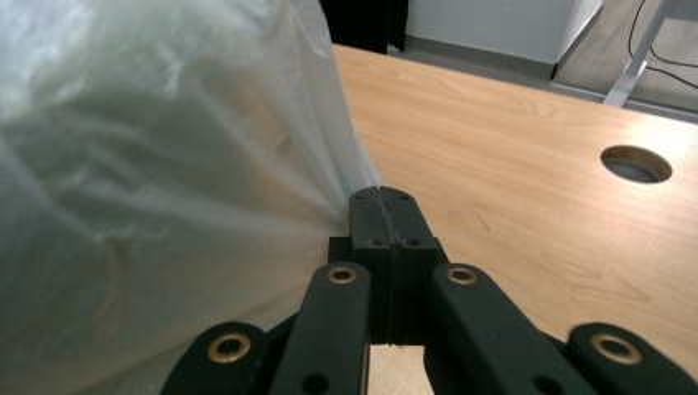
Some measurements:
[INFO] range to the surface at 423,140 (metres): 0.344
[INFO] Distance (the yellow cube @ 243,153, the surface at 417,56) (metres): no yellow cube in view
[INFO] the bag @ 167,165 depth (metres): 0.133
